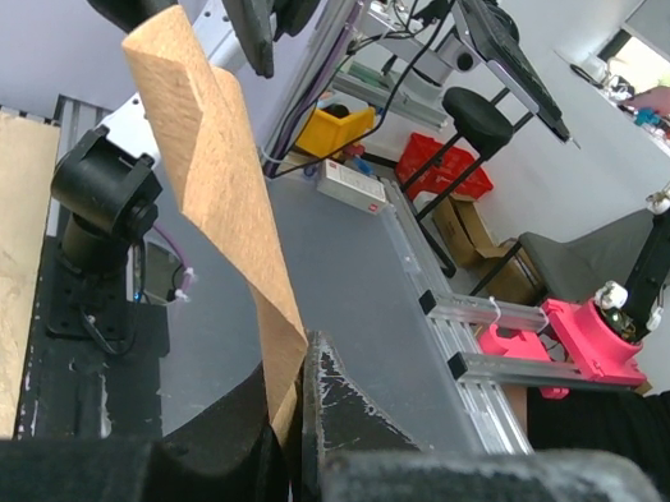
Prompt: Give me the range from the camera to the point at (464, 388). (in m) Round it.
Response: 0.73

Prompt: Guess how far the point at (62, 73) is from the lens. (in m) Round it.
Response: 0.72

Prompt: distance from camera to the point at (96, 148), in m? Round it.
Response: 0.48

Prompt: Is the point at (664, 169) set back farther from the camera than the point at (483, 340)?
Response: yes

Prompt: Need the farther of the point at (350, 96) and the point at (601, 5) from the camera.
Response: point at (601, 5)

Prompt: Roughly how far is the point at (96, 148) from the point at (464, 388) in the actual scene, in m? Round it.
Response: 0.53

